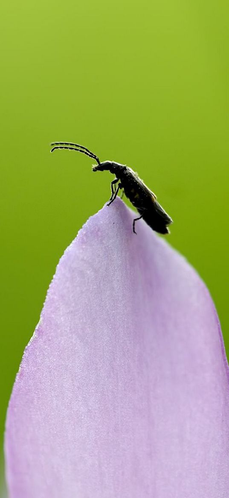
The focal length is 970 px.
Please tell me the depth of point x=66, y=310 as seen from the camera. (in cm) Reply in plain English.
About 4.9cm from the camera.
Say the depth of the insect at x=128, y=187. (in cm) Reply in plain English.
Estimated at 7.1cm.
How far away does point x=169, y=355 sit from the point where this was shot? (in cm) Reply in plain English.
5.4cm, roughly.
Measure point x=161, y=334 to the insect at x=128, y=187, straight line. (in cm) Reply in plain English.
It comes to 1.9cm.
At what distance from the camera does point x=161, y=334 appear? (in cm) Reply in plain English.
It's 5.4cm away.
Is point x=60, y=337 out past 2cm from the camera? Yes or no?
yes
